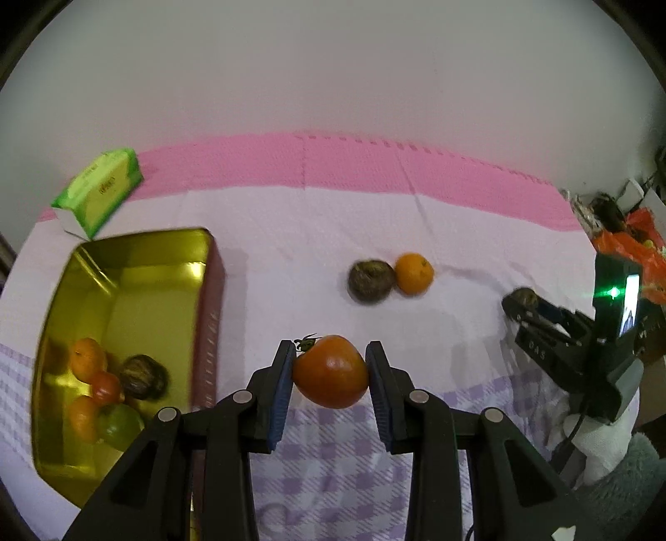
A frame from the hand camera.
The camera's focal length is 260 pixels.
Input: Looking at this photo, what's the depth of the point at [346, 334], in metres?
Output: 0.203 metres
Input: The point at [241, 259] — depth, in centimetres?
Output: 23.3 centimetres
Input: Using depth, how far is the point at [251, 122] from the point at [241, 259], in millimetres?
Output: 266 millimetres
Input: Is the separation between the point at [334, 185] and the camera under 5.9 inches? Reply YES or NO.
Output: NO
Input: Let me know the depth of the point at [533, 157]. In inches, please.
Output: 15.1 inches
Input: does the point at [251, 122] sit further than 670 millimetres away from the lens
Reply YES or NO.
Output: NO
